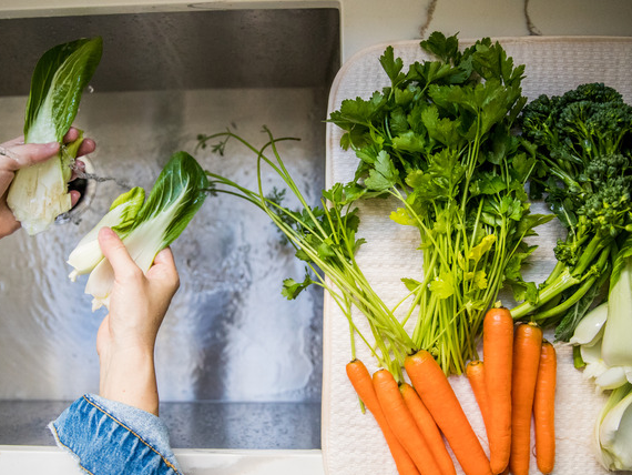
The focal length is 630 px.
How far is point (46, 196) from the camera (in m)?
0.635
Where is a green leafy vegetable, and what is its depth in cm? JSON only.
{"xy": [451, 182], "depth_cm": 57.0}
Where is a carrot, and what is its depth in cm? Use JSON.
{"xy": [499, 383], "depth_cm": 59.6}
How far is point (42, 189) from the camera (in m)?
0.631
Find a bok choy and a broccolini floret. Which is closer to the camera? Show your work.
Bok choy: pixel (49, 128), depth ≈ 61.3 cm
Broccolini floret: pixel (599, 185), depth ≈ 55.5 cm
Depths: 55.5 < 61.3
Closer to the camera: broccolini floret
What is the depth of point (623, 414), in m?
0.589
